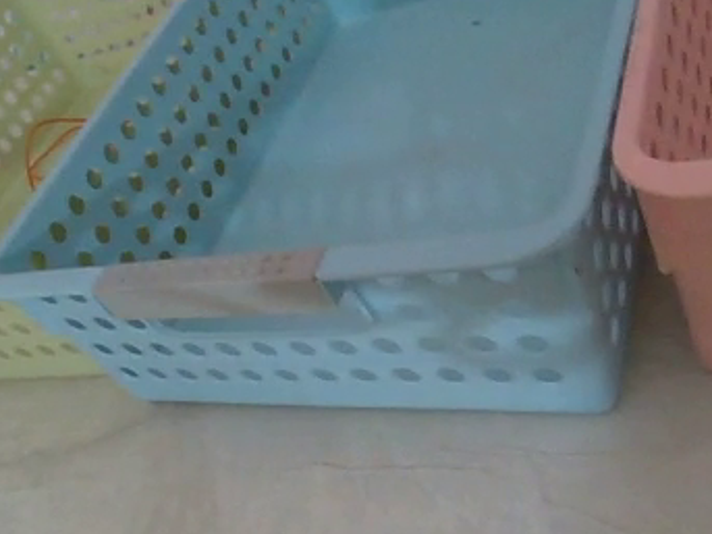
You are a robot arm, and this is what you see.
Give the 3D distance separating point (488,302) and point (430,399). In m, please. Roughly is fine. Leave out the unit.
0.06

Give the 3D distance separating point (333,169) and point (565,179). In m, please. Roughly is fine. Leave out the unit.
0.12

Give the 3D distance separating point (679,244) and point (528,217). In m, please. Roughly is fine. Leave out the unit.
0.12

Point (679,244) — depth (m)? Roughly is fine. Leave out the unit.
0.19

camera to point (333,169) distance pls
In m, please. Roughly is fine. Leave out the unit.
0.38

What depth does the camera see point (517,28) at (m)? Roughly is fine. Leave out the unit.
0.40

